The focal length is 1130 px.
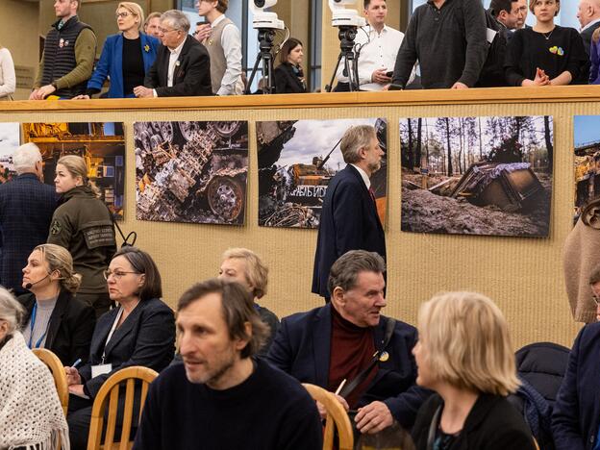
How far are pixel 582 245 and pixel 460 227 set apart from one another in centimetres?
103

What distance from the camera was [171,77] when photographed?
7.80 metres

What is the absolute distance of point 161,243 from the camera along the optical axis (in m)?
7.43

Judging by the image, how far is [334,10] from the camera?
7.22 meters

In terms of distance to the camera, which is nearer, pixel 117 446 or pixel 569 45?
pixel 117 446

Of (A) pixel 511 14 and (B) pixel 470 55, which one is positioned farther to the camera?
(A) pixel 511 14

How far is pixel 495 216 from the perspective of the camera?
601cm

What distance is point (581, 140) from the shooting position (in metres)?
5.74

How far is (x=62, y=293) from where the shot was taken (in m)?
5.73

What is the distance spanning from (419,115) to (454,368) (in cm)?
353

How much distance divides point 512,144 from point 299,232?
1.46 meters

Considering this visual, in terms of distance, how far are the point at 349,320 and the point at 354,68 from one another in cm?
285

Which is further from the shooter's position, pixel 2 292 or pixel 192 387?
pixel 2 292

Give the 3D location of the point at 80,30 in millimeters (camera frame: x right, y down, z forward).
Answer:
(-1721, -1525, 8809)

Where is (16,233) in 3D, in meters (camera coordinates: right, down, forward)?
(-1.82, 0.05, 7.20)

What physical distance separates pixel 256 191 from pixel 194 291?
3.80 m

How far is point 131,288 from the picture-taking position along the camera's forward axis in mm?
5351

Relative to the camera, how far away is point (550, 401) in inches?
175

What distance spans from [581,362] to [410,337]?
812mm

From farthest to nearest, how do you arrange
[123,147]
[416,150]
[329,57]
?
[329,57] → [123,147] → [416,150]

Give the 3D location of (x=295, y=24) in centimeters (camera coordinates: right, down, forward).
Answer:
(-6, -296, 1666)

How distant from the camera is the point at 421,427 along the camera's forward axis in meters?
3.10

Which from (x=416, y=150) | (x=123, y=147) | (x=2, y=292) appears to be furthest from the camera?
(x=123, y=147)
